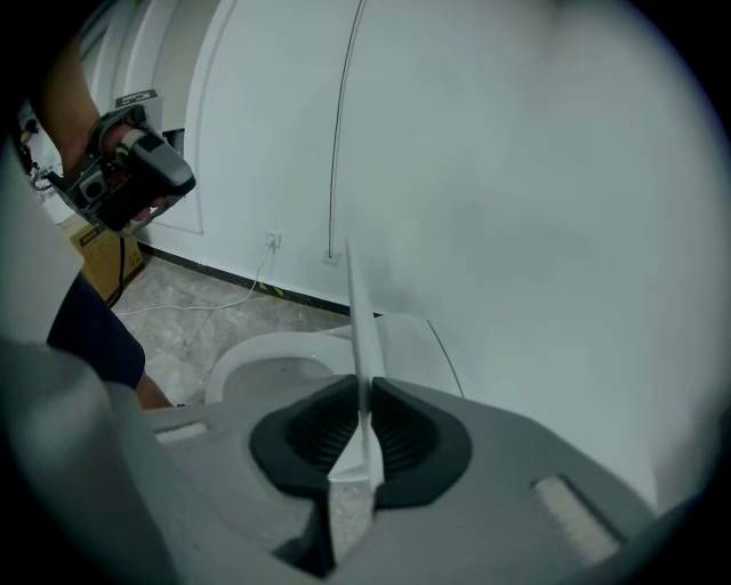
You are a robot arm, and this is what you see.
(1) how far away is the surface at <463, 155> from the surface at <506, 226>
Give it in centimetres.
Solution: roughly 37.8 cm
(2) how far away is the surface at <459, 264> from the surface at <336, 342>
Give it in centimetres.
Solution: roughly 68.7 cm
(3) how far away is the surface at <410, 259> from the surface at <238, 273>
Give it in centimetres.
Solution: roughly 113.1 cm
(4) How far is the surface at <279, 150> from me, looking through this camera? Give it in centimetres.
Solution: roughly 60.4 cm
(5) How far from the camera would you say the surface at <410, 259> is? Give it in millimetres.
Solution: roughly 954 mm
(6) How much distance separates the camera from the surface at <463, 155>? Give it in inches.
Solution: roughly 23.6 in
